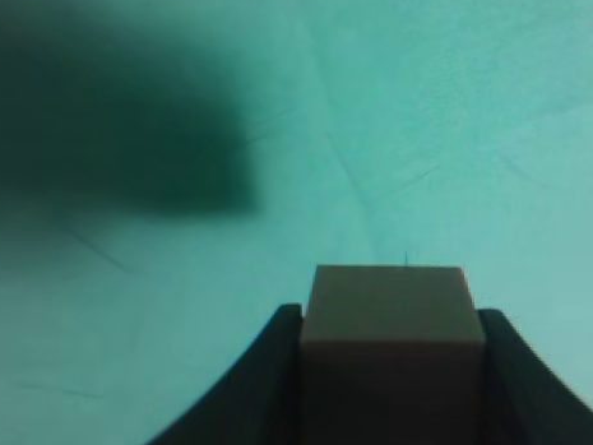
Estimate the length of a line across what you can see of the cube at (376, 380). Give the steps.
True size ≈ 2.7 cm
Edges: (302, 380), (480, 380)
Size in the image = 480 - 302 = 178 px
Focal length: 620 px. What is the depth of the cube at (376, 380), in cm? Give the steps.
Distance = focal length * true size / size in the image = 620 * 2.7 / 178 = 9.4 cm
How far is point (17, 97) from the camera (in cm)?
18.8
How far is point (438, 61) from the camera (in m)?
0.20
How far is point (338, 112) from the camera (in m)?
0.20
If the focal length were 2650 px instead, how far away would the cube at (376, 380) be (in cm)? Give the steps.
Distance = focal length * true size / size in the image = 2650 * 2.7 / 178 = 40.2 cm
